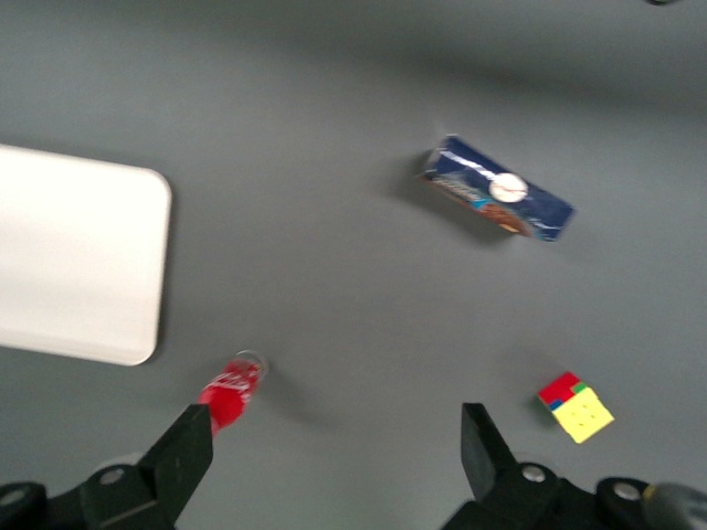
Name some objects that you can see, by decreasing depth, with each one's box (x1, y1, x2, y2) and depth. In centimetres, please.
- white tray: [0, 145, 171, 365], 57.2 cm
- red soda bottle: [198, 350, 268, 436], 47.4 cm
- blue snack box: [422, 136, 574, 241], 43.7 cm

